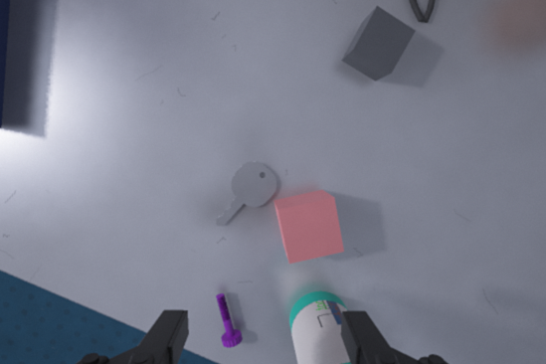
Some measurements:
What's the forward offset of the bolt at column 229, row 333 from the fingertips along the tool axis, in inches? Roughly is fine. 3
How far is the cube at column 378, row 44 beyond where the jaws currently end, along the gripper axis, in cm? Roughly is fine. 8
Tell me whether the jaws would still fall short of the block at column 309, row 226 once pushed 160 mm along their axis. No.
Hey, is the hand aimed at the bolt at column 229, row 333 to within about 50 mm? No.
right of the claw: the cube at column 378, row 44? Yes.
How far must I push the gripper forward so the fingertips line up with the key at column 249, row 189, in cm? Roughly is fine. 10
